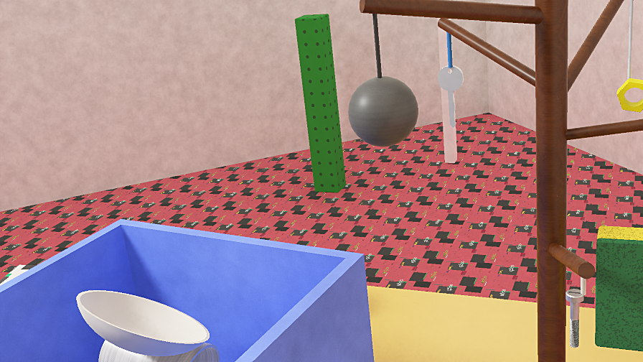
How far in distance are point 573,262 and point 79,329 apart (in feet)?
1.67

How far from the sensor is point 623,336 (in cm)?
55.9

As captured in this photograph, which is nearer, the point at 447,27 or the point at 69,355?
the point at 447,27

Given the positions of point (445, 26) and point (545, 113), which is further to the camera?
point (445, 26)

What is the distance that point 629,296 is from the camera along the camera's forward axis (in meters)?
0.55

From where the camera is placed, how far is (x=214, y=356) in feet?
2.39

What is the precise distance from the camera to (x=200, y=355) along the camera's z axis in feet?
2.41

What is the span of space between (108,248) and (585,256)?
2.36 metres

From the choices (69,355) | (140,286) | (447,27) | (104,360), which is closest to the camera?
(447,27)

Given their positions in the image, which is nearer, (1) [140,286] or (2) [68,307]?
(2) [68,307]

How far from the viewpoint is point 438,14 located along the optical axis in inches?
19.64

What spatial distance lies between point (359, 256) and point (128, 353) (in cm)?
23.8

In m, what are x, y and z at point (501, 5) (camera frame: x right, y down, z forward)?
(0.124, -0.120, 0.509)

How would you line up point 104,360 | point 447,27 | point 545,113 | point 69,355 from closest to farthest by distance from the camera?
point 545,113, point 447,27, point 104,360, point 69,355

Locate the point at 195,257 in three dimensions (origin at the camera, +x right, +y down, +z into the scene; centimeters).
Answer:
(-13.0, 7.9, 76.5)

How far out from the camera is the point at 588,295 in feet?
8.29

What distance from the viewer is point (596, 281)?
1.812 ft

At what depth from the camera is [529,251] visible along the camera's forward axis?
9.434 feet

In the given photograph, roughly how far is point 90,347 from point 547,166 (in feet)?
1.66

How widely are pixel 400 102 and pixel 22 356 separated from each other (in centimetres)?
45.3

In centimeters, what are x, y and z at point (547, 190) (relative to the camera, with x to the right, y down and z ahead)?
(17.0, 0.7, 55.8)

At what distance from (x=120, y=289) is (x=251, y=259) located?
0.585ft

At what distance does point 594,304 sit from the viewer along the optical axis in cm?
247.1
